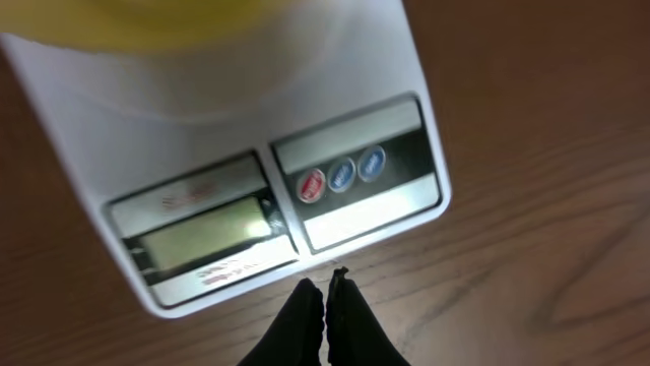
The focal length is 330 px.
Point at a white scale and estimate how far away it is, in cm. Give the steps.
Location: (254, 164)
Endpoints: (72, 182), (423, 77)
Apparent size = sqrt((423 - 72)**2 + (182 - 77)**2) = 366 px
Real size ~ 15.3 cm
Distance = focal length * real size / apparent size = 330 * 15.3 / 366 = 13.8 cm
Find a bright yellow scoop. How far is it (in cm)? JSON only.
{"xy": [123, 25], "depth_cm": 10.9}
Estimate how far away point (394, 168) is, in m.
0.151
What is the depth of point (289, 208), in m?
0.148
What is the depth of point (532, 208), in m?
0.182
